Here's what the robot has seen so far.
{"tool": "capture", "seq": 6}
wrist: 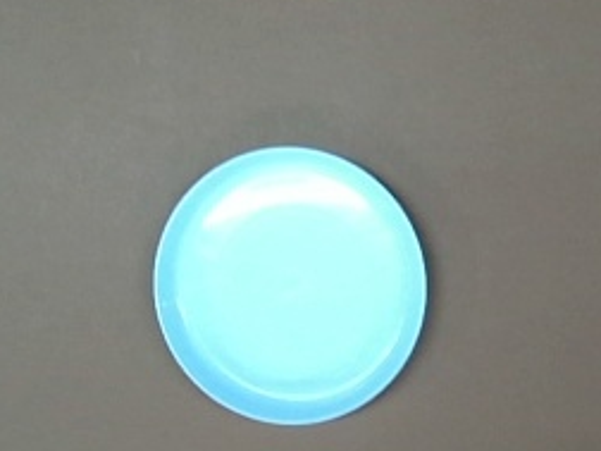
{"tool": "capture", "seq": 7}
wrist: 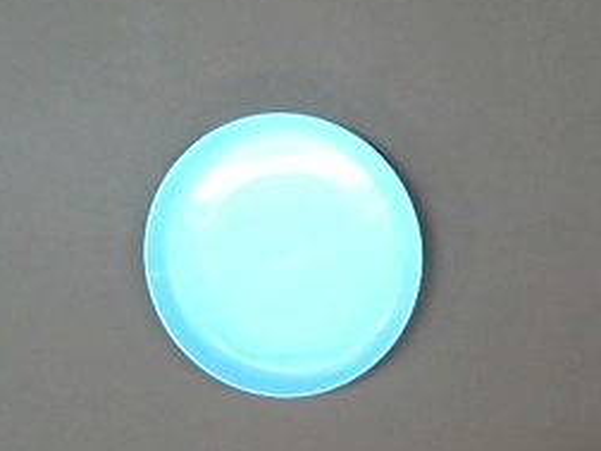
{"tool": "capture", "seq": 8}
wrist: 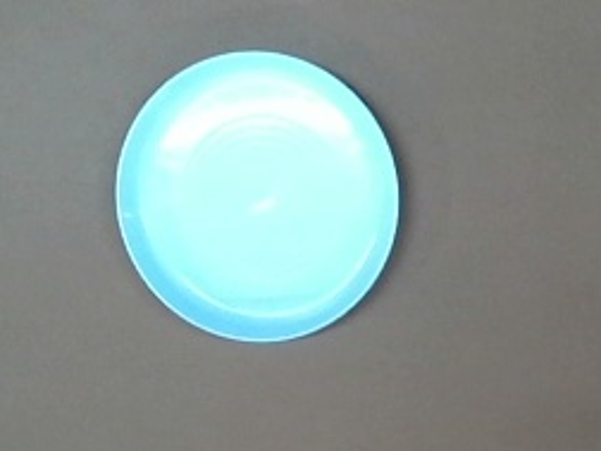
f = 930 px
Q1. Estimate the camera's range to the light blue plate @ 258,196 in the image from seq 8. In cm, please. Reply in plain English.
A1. It's roughly 60.7 centimeters from the lens.

